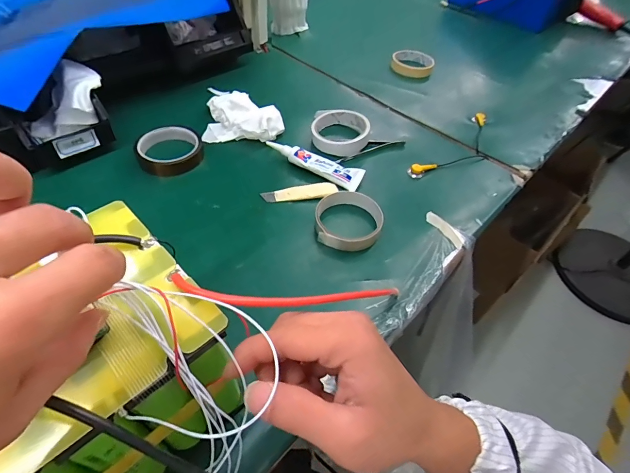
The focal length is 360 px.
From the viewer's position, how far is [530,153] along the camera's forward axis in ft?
1.882

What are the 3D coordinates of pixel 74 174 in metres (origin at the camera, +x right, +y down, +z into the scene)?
(-0.326, -0.084, 0.490)

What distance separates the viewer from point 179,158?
51.0 cm

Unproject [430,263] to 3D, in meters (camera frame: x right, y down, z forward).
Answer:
(0.134, 0.031, 0.422)

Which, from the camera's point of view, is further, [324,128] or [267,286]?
[324,128]

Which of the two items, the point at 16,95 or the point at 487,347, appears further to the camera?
the point at 487,347

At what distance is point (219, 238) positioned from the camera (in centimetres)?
43.0

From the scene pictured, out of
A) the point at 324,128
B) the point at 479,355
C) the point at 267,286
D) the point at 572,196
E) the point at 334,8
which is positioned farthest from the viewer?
the point at 479,355

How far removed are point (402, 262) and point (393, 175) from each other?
0.537 ft

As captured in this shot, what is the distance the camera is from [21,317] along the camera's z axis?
103 millimetres

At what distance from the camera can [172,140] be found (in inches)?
20.45

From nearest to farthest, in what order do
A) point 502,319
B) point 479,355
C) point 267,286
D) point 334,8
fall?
point 267,286 < point 334,8 < point 502,319 < point 479,355

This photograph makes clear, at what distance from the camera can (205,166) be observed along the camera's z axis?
1.723 feet

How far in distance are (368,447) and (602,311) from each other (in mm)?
1424

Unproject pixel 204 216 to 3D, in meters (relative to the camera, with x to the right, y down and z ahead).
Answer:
(-0.138, -0.025, 0.453)

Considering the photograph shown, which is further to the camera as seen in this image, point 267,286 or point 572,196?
point 572,196

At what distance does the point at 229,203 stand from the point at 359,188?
0.597 feet

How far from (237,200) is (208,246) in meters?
0.086

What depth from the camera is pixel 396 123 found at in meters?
0.602

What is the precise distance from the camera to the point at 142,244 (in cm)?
24.5

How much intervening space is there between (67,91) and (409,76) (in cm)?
60.0

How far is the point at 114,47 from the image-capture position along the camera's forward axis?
0.635 meters

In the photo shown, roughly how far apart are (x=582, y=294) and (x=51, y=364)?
152.1 centimetres
